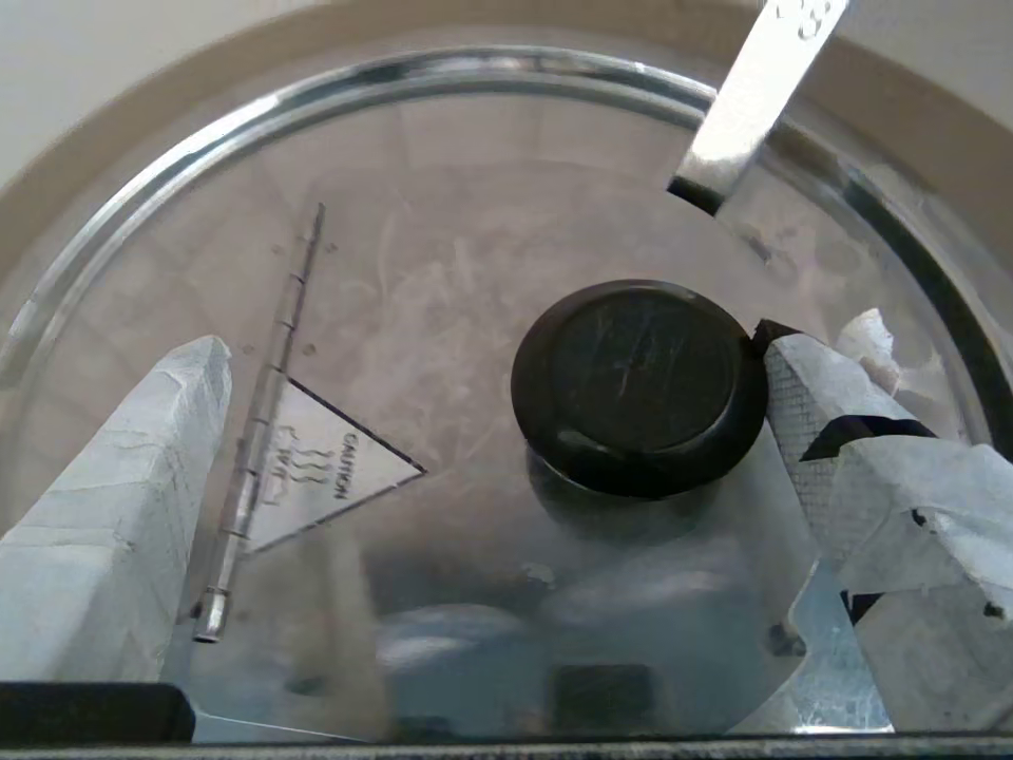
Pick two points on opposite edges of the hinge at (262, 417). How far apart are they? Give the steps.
Real size: about 10.7 cm
Opposite edges: (205, 641), (313, 219)
Apparent size = sqrt((313 - 205)^2 + (641 - 219)^2) = 436 px
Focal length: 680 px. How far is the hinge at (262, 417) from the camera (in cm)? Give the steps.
Depth = focal length * real size / apparent size = 680 * 10.7 / 436 = 16.7 cm
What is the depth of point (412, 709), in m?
0.13
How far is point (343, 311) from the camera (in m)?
0.17
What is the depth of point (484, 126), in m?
0.19
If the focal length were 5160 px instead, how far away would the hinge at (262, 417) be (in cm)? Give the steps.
Depth = focal length * real size / apparent size = 5160 * 10.7 / 436 = 126.6 cm
